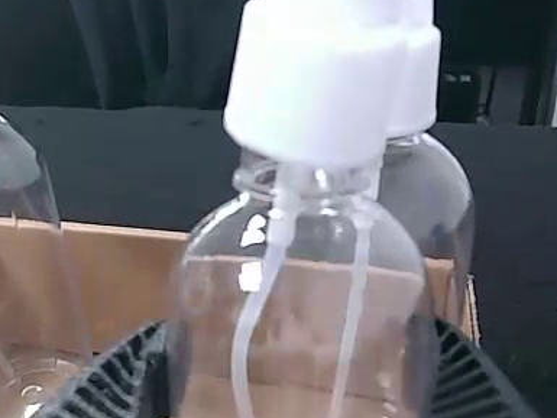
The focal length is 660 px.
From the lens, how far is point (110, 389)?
104 millimetres

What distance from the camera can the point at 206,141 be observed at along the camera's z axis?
1.317 ft

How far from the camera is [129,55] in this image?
2.121 ft

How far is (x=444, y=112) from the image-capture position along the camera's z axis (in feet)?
6.31

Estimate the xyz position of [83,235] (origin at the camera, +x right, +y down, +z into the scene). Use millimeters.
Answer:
(-62, 8, 208)

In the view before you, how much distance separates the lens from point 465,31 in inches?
71.57

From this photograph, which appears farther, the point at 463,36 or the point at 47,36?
the point at 463,36

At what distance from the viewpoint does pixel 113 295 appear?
0.22 m

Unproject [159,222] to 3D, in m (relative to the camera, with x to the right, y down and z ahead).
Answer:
(-0.058, 0.006, 0.319)

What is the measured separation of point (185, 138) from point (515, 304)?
23.0 centimetres

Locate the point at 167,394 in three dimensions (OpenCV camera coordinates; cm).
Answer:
(-1.9, 3.2, 11.4)

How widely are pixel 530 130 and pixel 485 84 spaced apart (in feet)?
5.43

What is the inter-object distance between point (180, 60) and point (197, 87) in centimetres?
3.2

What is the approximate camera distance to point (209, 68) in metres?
0.65

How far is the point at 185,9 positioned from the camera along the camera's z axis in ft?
2.02

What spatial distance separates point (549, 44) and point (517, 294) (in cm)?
178.1

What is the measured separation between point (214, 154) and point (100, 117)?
0.11 metres

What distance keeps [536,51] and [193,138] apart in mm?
1677

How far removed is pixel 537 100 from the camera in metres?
1.93
